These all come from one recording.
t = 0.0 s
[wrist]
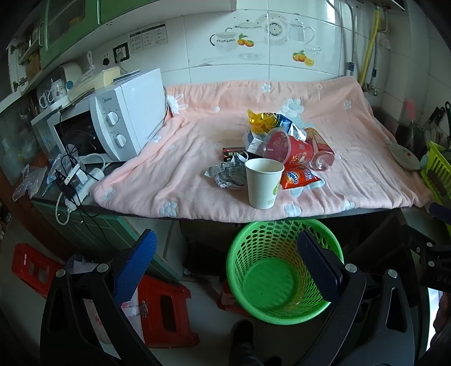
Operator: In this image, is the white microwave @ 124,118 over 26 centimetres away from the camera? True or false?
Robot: true
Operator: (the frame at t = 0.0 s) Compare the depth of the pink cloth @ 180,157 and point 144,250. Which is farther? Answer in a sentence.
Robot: I'd go with the pink cloth @ 180,157.
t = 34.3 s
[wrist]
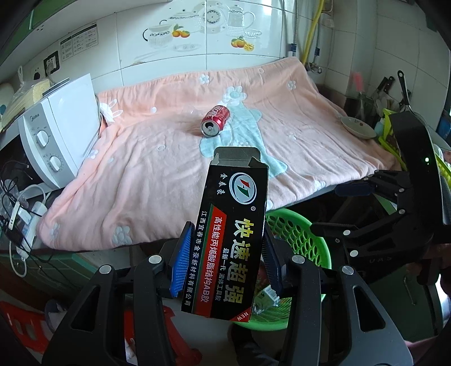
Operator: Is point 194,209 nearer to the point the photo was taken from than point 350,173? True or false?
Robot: true
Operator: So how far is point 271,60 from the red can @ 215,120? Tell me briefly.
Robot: 45.7 centimetres or so.
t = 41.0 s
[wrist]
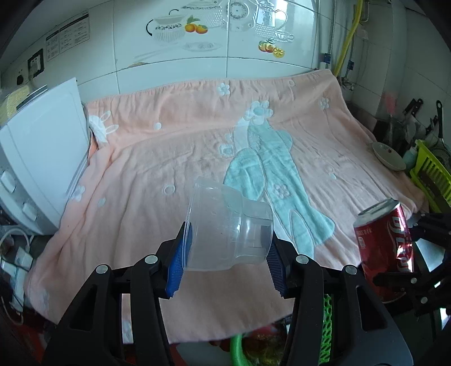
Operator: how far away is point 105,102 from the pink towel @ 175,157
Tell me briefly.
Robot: About 28.5 centimetres.
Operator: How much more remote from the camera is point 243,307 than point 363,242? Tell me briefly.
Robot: Estimated 5.5 centimetres.
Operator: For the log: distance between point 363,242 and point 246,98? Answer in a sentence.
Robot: My estimate is 48.4 centimetres.
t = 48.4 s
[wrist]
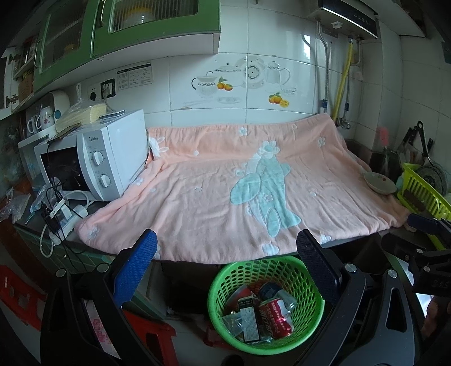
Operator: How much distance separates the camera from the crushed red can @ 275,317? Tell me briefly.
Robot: 30.0 centimetres or so.
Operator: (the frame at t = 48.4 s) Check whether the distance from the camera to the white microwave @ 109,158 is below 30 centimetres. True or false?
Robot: false
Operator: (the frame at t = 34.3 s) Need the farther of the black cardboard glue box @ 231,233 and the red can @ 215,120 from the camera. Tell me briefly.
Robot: the red can
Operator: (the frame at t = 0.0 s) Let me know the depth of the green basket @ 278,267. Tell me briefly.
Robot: Approximately 53.0 centimetres.
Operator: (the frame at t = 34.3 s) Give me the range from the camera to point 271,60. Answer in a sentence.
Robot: Point 271,60 sits about 60.3 centimetres away.
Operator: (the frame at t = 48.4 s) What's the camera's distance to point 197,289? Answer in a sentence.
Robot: The depth is 82.7 centimetres.
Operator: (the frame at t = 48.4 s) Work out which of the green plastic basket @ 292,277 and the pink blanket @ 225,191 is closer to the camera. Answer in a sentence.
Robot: That would be the green plastic basket.
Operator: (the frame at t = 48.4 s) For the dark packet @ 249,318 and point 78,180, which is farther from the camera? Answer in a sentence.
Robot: Point 78,180 is deeper.
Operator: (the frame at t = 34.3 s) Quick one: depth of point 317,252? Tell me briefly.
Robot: 32.6 centimetres from the camera.
